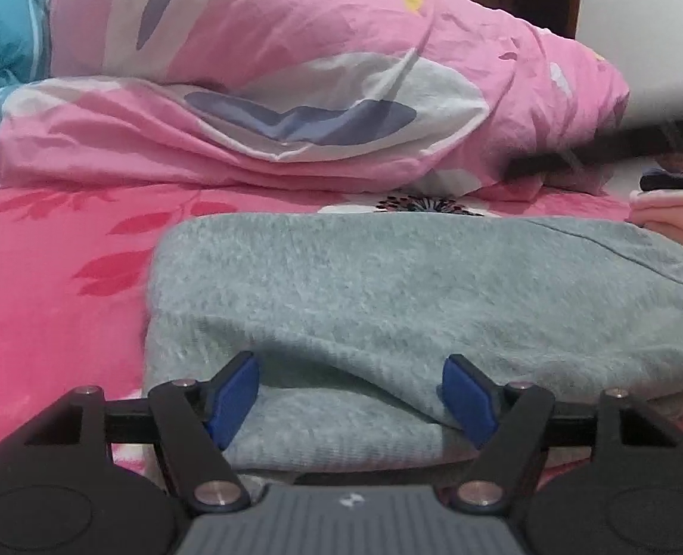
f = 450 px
Any idea how far the spot at pixel (237, 489) is from the folded grey sweatshirt at (436, 292) in metres?
0.212m

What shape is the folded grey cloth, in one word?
Rectangular

Can you tell me which is farther away, the folded grey sweatshirt at (436, 292) or the spot at pixel (117, 380)?
the folded grey sweatshirt at (436, 292)

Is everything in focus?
No, the dark object reaching in from the right is blurred.

Find the distance between the spot at pixel (554, 184) and the camera. Answer in metres.
0.742m

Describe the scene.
A black gripper with blue fingertip pads is in front of a folded grey garment on a bed with a pink floral sheet. Behind it is bunched-up pink, white and blue-grey patterned bedding. More folded fabric is partly visible at the right edge, and a blurry dark object reaches in above it.

